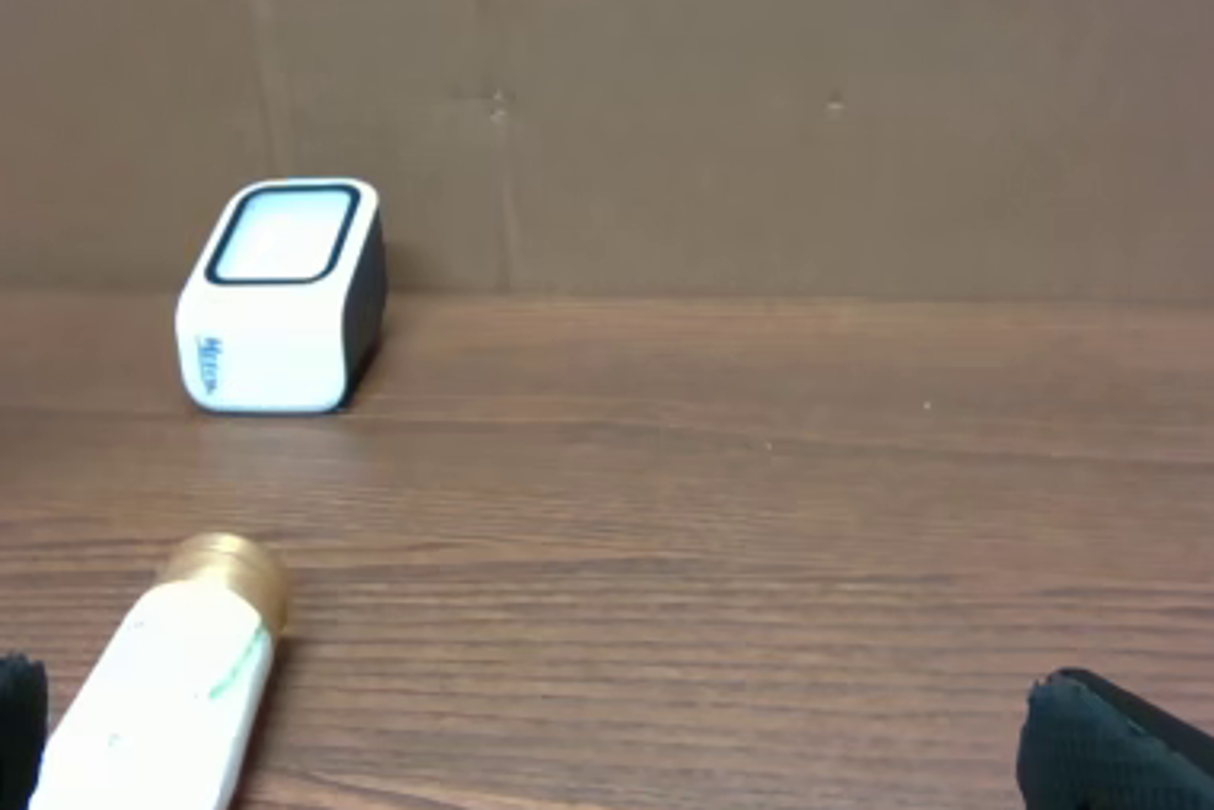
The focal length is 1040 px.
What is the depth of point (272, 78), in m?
0.647
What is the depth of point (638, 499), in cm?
45.1
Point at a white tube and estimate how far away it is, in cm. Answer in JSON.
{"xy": [141, 760], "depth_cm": 29.0}
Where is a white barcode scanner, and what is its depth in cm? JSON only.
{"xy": [281, 298], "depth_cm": 52.3}
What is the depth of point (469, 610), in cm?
39.0
